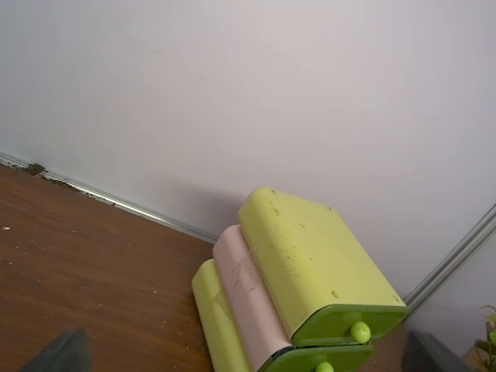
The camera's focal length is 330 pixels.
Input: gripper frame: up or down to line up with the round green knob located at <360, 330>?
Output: down
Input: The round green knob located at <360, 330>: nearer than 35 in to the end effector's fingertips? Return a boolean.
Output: true
